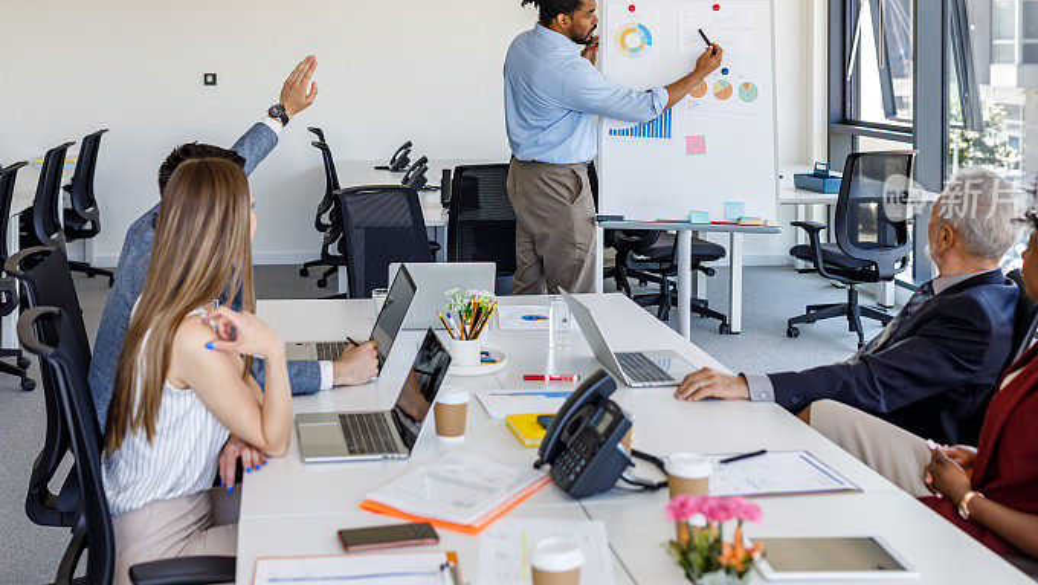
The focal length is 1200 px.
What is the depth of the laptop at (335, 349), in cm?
300.2
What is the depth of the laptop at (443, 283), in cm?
340.4
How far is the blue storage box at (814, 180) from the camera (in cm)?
762.1
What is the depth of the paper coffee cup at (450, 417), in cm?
247.1
